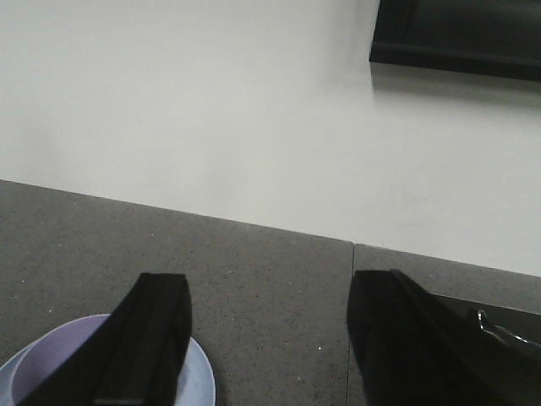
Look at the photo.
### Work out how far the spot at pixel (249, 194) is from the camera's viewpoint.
Roughly 725 mm from the viewpoint.

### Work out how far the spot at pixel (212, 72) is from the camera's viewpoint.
Roughly 648 mm from the viewpoint.

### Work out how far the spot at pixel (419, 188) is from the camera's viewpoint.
Roughly 655 mm from the viewpoint.

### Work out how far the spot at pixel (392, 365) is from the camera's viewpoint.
Roughly 77 mm from the viewpoint.

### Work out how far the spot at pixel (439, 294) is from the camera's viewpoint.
Roughly 609 mm from the viewpoint.

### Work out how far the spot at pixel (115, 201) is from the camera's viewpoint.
Roughly 782 mm from the viewpoint.

